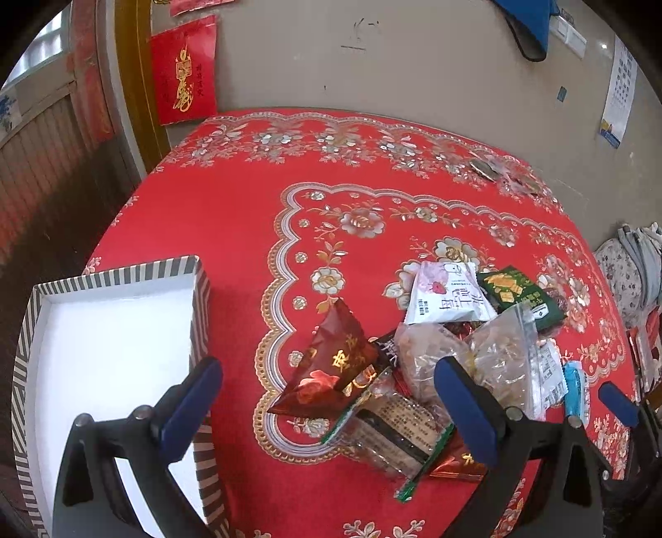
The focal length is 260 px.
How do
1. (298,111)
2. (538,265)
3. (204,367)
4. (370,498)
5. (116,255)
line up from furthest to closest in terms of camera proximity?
(298,111) → (538,265) → (116,255) → (370,498) → (204,367)

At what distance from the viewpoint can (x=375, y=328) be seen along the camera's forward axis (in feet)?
0.626

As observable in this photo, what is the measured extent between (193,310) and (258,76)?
1.760 ft

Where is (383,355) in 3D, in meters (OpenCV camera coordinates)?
(0.039, 0.049, 0.169)

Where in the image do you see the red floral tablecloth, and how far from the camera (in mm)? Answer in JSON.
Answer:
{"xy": [231, 215], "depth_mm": 247}

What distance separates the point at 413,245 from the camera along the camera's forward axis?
0.810 ft

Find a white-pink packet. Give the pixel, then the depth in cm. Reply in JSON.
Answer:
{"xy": [446, 294], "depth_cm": 18.3}

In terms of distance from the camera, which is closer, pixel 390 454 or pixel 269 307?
pixel 390 454

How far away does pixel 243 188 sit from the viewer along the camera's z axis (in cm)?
27.5

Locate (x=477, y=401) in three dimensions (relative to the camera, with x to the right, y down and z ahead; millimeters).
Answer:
(52, 41, 71)

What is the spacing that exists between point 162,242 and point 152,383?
0.145 metres

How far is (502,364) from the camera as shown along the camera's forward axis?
0.128m

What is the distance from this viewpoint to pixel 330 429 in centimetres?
14.6

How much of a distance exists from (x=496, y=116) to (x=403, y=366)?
2.176 feet

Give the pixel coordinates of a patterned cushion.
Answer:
(632,269)

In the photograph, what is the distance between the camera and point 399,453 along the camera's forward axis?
0.120m

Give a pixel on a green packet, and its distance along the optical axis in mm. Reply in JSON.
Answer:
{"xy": [517, 289], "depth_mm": 185}

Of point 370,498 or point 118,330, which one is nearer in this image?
point 370,498

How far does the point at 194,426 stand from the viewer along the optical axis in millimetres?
76

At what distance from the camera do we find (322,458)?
13.5cm

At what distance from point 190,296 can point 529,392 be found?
0.863ft

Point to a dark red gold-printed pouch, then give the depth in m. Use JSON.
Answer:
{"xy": [331, 363], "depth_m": 0.132}
